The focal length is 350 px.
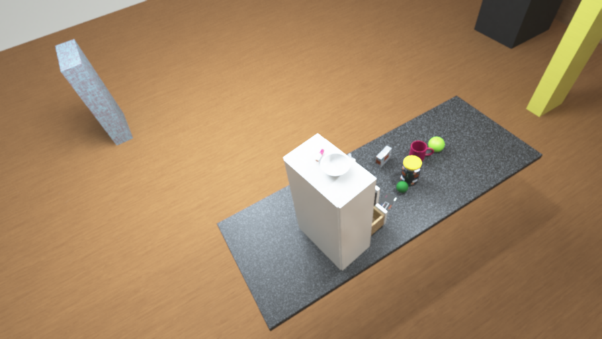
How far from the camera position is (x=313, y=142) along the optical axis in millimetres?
1207

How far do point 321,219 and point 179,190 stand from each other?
1.741 meters

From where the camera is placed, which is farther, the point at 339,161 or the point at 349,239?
the point at 349,239

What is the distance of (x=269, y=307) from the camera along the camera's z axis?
4.365ft

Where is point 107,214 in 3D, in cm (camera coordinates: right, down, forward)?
(-141.1, 33.1, 258.0)

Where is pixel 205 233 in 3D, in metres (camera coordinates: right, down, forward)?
(-0.649, 0.435, 2.394)

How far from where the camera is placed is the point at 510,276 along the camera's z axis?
2006 millimetres

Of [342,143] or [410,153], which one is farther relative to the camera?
[342,143]

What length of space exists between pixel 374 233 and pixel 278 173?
1.287m

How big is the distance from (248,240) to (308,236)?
25.9cm

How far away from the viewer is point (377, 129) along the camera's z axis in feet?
9.261

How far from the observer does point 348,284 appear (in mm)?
2076

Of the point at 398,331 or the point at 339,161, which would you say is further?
the point at 398,331

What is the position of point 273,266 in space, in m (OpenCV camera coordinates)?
(-0.113, 0.393, 1.431)

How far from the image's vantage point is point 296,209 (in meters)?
1.395

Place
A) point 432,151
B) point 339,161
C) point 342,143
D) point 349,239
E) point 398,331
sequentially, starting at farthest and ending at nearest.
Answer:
point 342,143
point 398,331
point 432,151
point 349,239
point 339,161

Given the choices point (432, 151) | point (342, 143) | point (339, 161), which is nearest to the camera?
point (339, 161)

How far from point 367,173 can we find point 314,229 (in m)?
0.369

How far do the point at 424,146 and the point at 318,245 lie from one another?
694 mm

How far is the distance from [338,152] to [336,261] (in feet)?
1.527

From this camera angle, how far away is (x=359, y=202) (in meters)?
1.104

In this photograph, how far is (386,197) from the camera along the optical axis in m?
1.577

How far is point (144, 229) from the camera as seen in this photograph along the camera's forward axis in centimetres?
246.9
